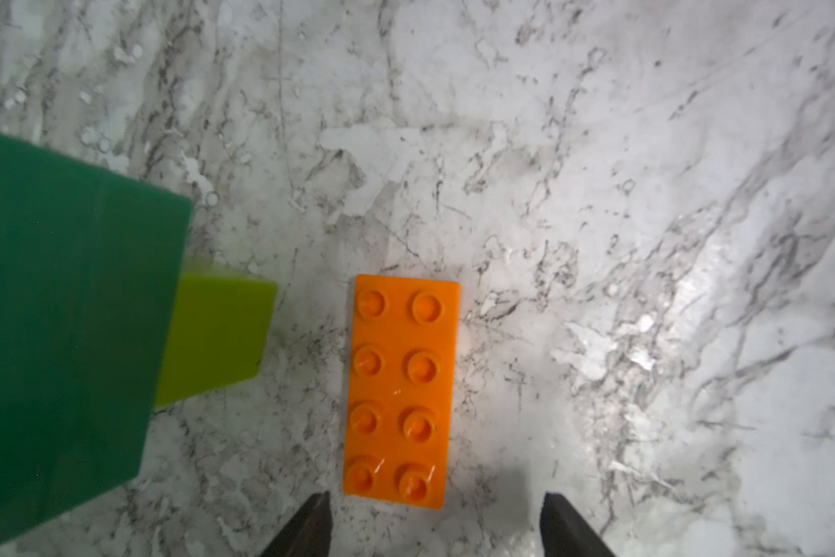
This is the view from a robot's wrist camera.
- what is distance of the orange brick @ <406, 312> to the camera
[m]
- approx. 0.099 m
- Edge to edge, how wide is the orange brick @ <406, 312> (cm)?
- approx. 3.0 cm
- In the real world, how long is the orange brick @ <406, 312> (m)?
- approx. 0.061 m
